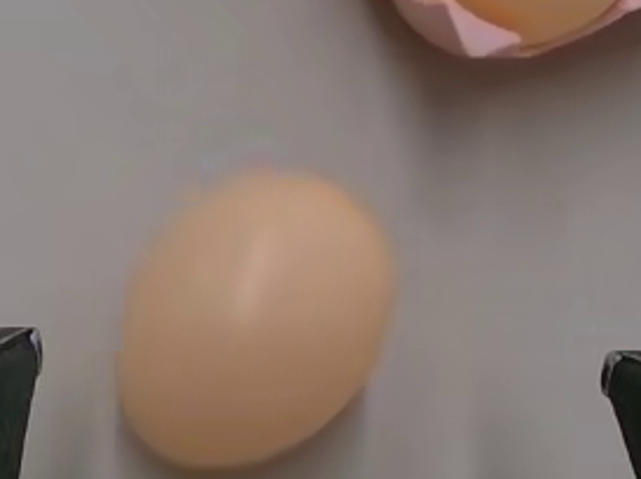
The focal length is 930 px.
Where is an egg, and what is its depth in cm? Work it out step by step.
Location: (260, 300)
Edges: (138, 435), (365, 208)
Apparent span = sqrt((365 - 138)^2 + (435 - 208)^2) = 321 px
Real span: about 4.7 cm
Depth = focal length * real span / apparent span = 930 * 4.7 / 321 = 13.6 cm
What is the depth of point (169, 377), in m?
0.12
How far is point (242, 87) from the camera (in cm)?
17.2
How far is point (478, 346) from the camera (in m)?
0.16
